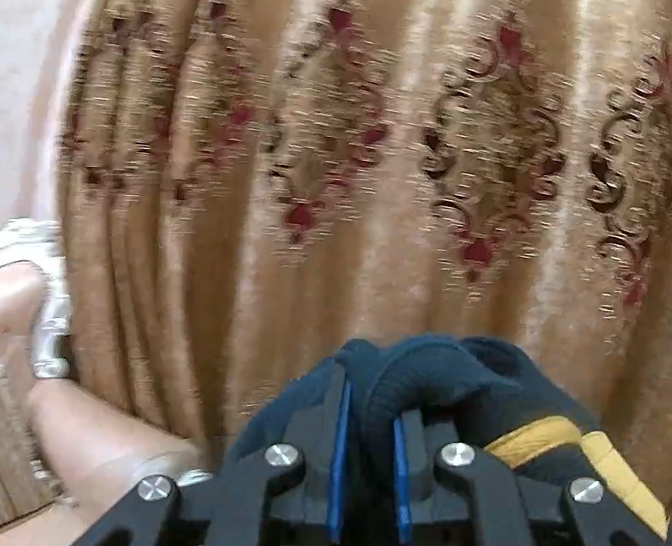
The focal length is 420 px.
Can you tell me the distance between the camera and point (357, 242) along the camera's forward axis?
66.1 cm

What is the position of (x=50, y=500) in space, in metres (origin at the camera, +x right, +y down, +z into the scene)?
(-0.674, 0.518, 0.690)

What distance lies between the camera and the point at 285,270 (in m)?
0.683

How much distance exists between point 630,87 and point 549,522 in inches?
25.33

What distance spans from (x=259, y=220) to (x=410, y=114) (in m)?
0.293

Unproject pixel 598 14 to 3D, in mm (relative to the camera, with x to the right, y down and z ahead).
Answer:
(396, -404, 459)

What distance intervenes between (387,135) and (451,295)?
0.262 meters

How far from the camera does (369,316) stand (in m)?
0.667

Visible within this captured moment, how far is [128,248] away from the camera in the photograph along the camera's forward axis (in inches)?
29.51

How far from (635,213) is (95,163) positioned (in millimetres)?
981

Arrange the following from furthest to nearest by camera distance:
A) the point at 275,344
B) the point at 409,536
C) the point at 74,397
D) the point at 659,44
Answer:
1. the point at 74,397
2. the point at 275,344
3. the point at 659,44
4. the point at 409,536

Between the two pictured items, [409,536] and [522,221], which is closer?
[409,536]

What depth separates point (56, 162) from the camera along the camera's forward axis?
0.781 m

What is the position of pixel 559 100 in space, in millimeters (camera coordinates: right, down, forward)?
(326, -259, 518)

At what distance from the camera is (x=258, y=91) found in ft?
2.183

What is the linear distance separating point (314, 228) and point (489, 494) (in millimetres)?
611

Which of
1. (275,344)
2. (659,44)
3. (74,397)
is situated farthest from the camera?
(74,397)

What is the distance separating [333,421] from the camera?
0.095 meters

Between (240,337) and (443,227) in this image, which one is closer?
(443,227)

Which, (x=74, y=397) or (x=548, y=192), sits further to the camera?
(x=74, y=397)

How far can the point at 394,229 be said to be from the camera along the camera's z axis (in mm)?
630

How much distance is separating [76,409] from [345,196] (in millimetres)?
830

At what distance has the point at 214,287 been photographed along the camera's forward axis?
0.743 m
